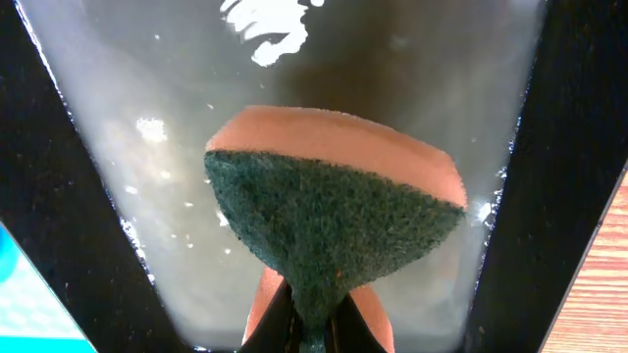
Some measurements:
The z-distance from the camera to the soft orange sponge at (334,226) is 68 mm.
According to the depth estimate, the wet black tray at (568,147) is 92 mm from the camera.
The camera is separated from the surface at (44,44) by 113 mm.
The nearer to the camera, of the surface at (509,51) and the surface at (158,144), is the surface at (509,51).
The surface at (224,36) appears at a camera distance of 106 mm.
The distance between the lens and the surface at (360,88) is 111 mm.
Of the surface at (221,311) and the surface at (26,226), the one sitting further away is the surface at (221,311).
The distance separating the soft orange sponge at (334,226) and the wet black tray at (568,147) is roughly 77 mm.
